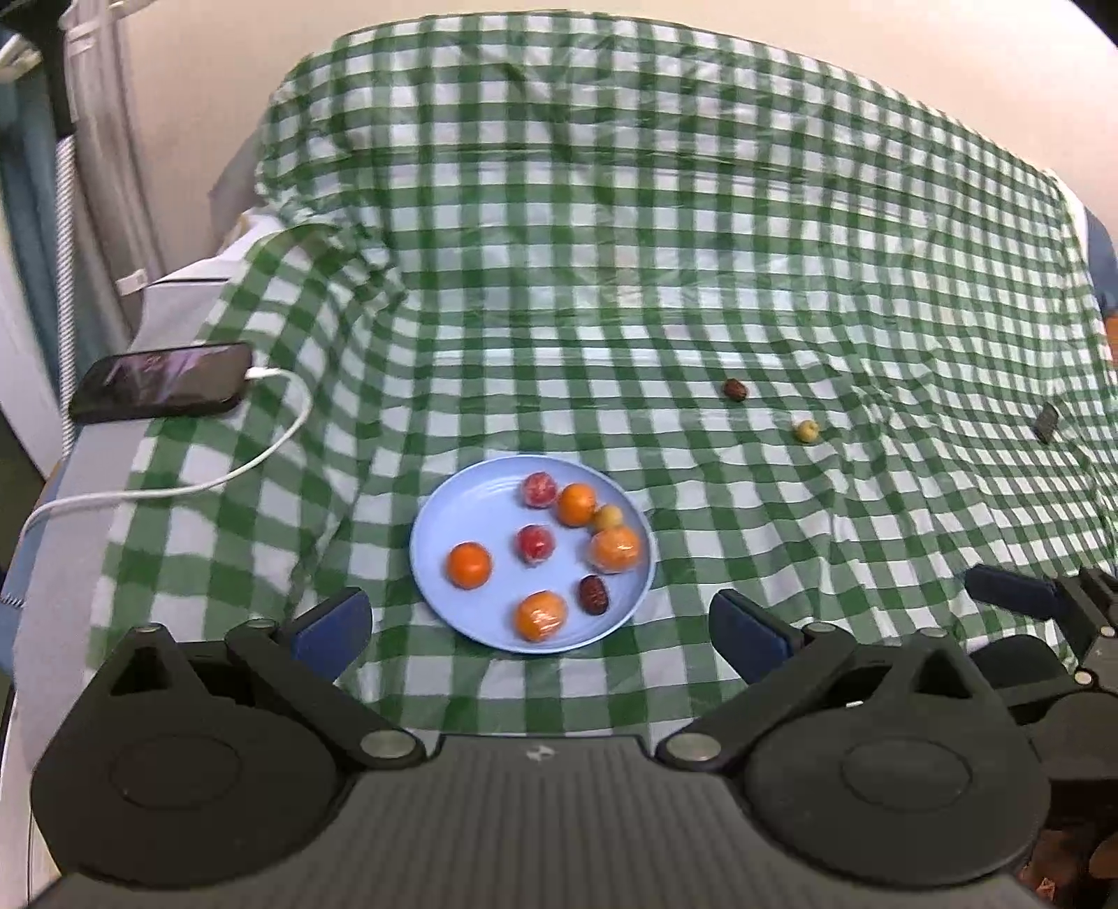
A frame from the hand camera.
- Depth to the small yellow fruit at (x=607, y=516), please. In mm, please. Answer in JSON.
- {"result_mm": 451}
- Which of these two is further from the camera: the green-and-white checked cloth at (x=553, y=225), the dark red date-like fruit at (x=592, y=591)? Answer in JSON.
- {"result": "green-and-white checked cloth"}
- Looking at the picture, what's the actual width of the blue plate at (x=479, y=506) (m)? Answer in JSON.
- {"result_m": 0.204}
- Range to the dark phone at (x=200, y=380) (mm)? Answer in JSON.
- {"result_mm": 325}
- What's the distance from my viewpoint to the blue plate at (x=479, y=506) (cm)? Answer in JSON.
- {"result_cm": 47.2}
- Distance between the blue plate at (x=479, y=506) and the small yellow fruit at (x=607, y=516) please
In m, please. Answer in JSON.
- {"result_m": 0.116}
